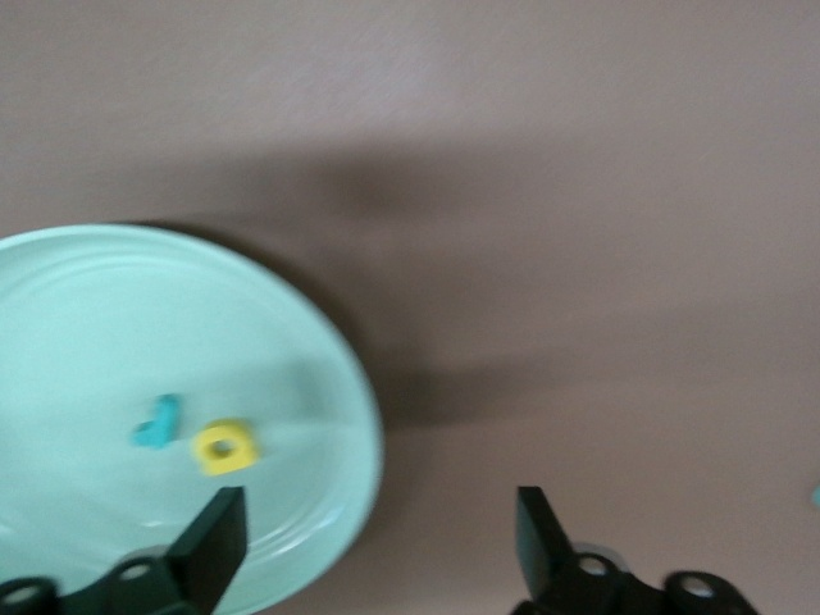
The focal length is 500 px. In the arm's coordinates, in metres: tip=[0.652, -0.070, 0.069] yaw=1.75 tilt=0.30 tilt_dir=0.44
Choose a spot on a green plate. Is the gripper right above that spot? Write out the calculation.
Green plate: pixel (322, 372)
Where the gripper would land: (378, 386)
Error right in the image ≈ -0.023 m
Error up in the image ≈ 0.016 m
Image right, in the arm's axes = (cos(yaw), sin(yaw)) = (cos(1.75), sin(1.75)) = (-0.178, 0.984)
Image up, in the arm's axes = (-sin(yaw), cos(yaw)) = (-0.984, -0.178)
Move = error right · image right + error up · image up = -0.023 · (-0.178, 0.984) + 0.016 · (-0.984, -0.178) = (-0.012, -0.025) m
Goal = tip + move = (0.652, -0.070) + (-0.012, -0.025) = (0.640, -0.095) m
Length of the move = √((-0.012)² + (-0.025)²) = 0.028 m
Lined up (within 0.02 m)? 0.028 ≥ 0.02, so no
